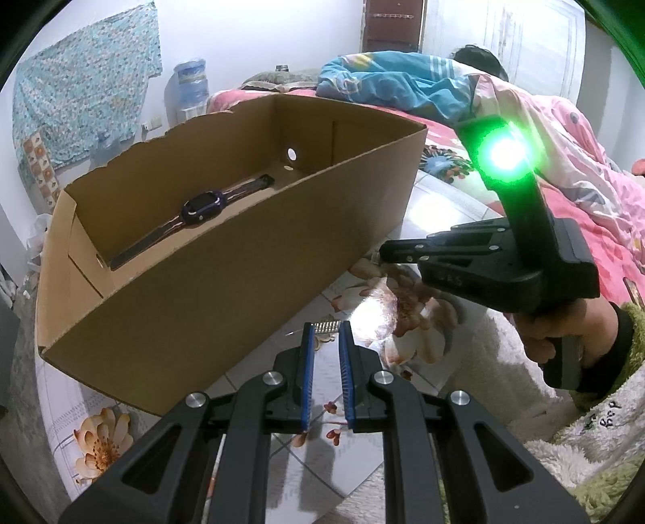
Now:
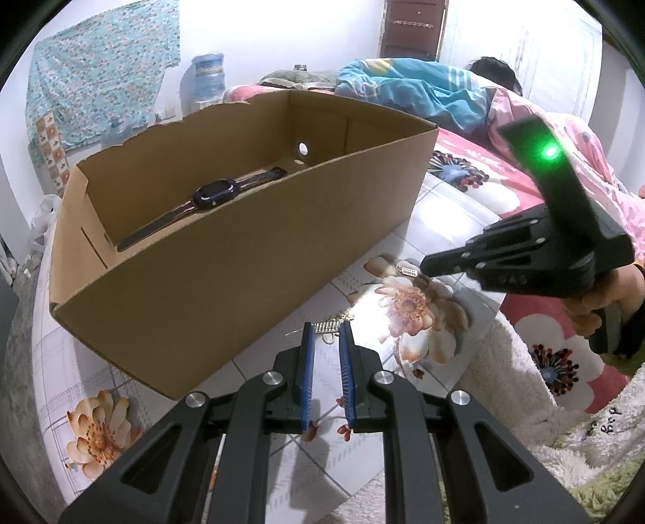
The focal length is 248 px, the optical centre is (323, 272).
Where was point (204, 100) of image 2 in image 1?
[189, 107]
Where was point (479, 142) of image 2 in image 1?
hidden
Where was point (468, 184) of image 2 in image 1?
[454, 175]
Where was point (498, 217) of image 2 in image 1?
[487, 207]
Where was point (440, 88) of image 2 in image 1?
[422, 78]
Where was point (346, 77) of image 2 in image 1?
[327, 75]
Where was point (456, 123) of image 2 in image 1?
[440, 113]
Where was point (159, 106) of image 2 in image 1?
[145, 117]
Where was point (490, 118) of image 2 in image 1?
[474, 105]
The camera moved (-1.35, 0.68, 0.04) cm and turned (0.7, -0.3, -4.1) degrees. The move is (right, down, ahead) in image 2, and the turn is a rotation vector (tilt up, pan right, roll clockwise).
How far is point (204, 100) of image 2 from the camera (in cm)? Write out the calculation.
In image 1: (189, 107)
Lens distortion: too large to triangulate
Depth by eye ≈ 139.6 cm
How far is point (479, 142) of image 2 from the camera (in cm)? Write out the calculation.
In image 1: hidden, so can't triangulate
Depth by eye ≈ 51.2 cm
